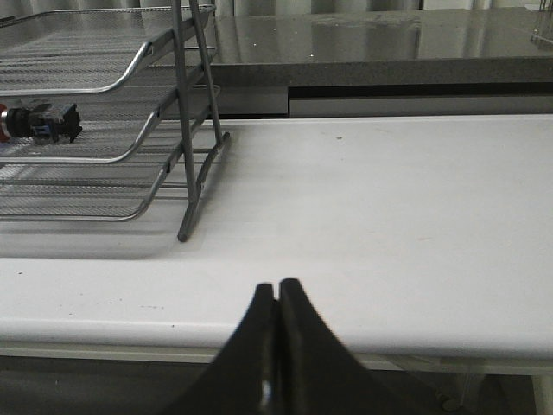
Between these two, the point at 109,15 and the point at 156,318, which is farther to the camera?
the point at 109,15

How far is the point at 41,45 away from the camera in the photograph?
56.0cm

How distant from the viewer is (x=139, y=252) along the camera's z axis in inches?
16.83

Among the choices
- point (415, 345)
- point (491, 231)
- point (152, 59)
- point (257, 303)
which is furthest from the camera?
point (491, 231)

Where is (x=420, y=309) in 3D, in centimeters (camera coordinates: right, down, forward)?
(11.9, 9.0, 34.7)

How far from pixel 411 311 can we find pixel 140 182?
1.160ft

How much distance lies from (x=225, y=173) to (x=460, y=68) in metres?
0.401

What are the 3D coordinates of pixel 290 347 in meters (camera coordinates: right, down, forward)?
(0.003, 0.029, 0.084)

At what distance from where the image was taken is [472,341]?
1.050 feet

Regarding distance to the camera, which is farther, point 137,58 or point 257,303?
point 137,58

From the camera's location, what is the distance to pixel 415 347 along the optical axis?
0.322 metres

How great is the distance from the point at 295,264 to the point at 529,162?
363 millimetres

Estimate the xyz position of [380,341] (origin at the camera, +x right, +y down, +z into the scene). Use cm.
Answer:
(8.1, 10.9, 32.5)

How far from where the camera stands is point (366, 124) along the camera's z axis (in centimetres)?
69.4

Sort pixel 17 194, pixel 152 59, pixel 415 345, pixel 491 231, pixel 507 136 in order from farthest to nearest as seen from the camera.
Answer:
1. pixel 507 136
2. pixel 17 194
3. pixel 491 231
4. pixel 152 59
5. pixel 415 345

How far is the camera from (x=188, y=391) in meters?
0.066

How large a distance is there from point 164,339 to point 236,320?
0.192ft

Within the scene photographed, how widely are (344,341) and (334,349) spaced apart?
0.265 m

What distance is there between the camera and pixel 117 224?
470 millimetres

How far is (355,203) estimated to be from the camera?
1.604ft

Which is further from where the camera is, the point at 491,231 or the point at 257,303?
the point at 491,231

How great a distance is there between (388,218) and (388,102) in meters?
0.312

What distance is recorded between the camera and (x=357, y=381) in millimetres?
67
